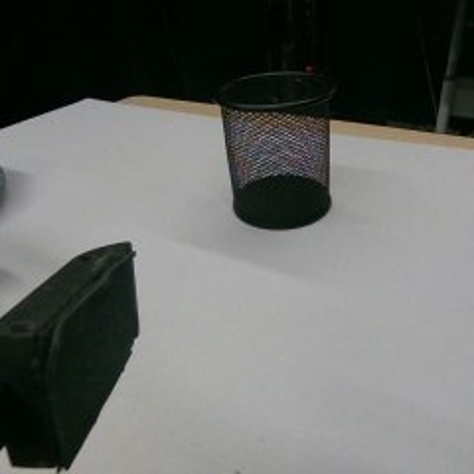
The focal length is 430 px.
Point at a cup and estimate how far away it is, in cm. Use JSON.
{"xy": [265, 113], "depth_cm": 28.4}
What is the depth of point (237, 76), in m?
1.75
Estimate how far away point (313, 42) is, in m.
1.76
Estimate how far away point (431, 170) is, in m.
0.40
